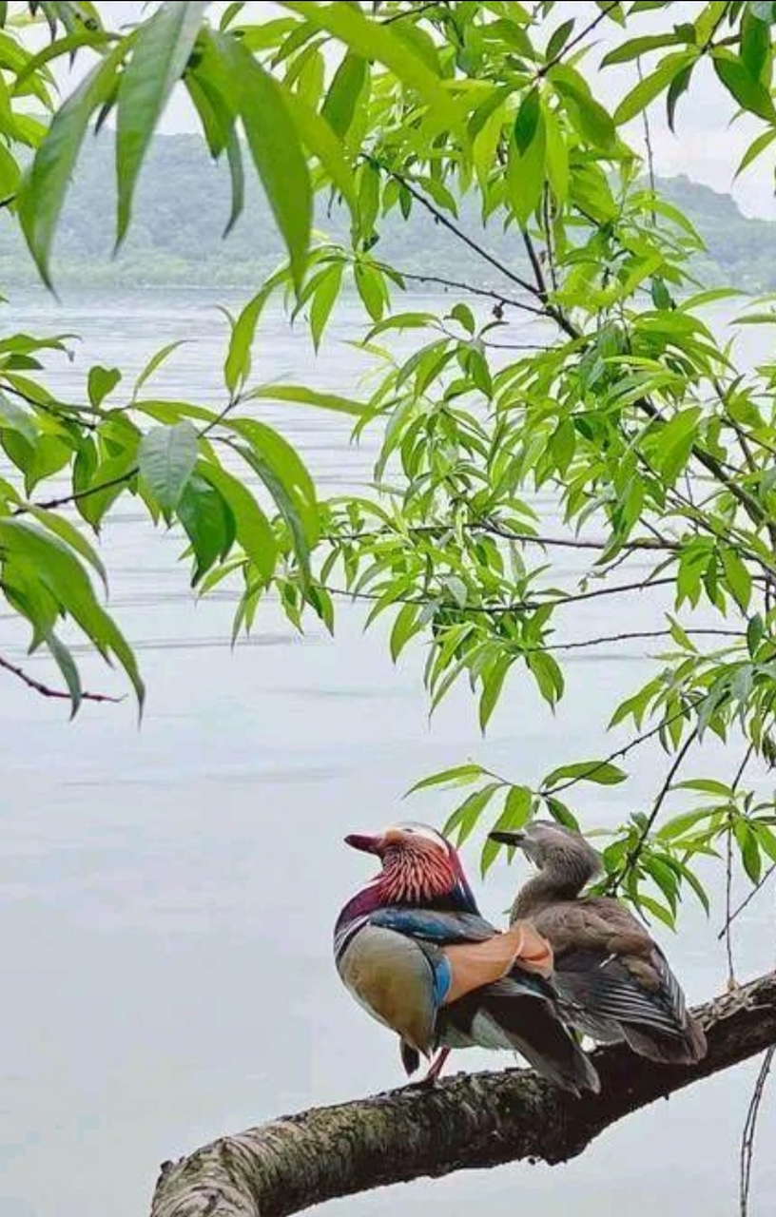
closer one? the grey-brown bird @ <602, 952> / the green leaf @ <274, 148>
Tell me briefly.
The green leaf, it seems.
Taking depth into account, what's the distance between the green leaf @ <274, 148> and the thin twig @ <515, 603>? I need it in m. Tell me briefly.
Close to 1.38 m.
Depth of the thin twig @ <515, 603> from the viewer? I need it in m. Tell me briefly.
Approximately 2.68 m.
